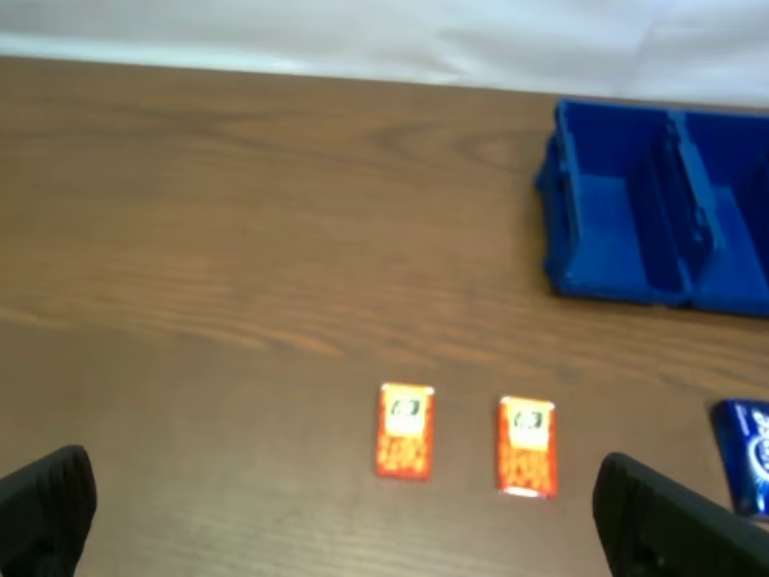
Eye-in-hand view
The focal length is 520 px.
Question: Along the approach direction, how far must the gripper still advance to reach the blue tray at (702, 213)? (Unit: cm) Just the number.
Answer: 30.6

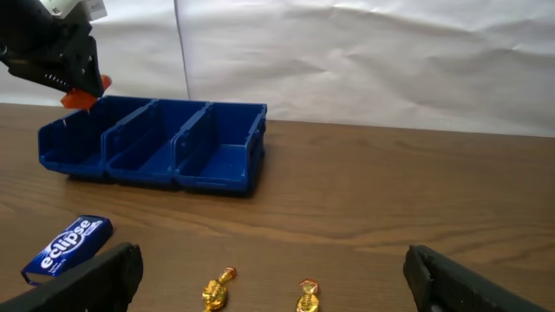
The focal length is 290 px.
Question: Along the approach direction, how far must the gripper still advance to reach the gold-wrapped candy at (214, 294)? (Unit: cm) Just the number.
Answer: 9.3

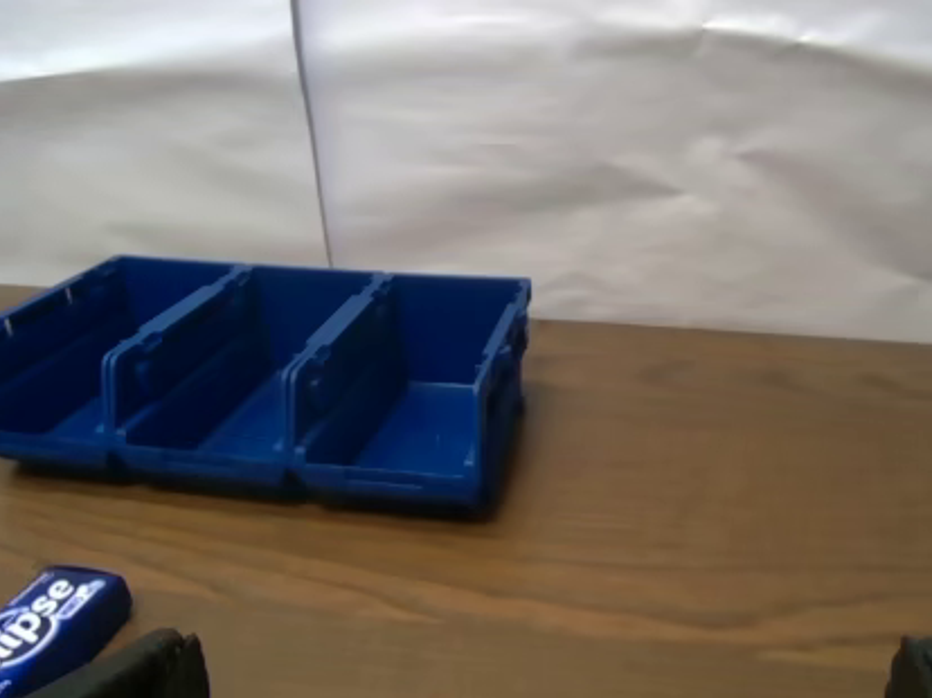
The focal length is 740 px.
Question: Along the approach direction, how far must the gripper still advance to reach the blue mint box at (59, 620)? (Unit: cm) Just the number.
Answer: 14.5

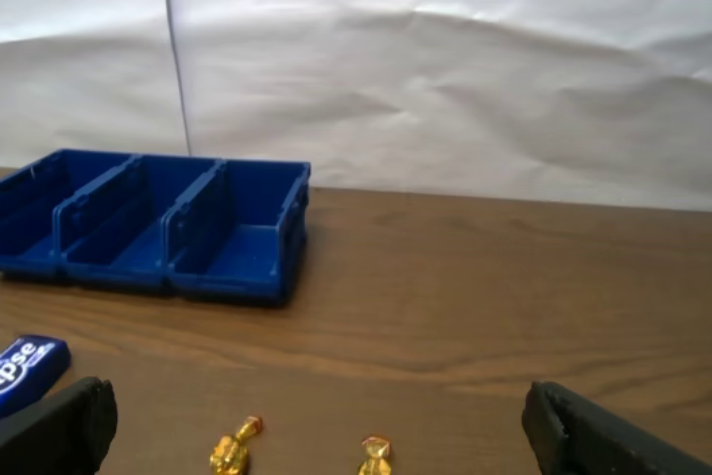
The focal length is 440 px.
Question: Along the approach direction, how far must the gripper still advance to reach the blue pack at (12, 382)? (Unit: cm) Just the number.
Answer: 13.3

